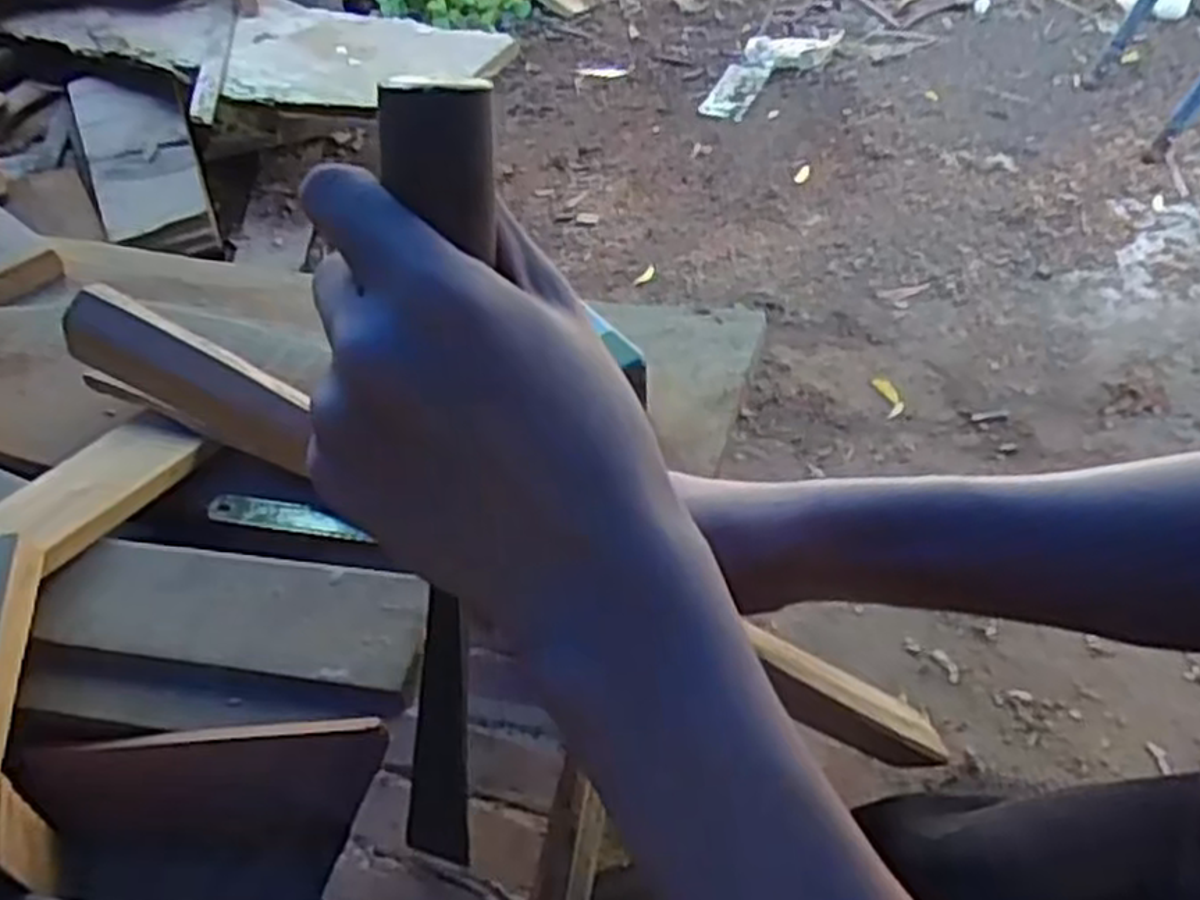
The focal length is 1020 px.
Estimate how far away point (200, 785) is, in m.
0.445
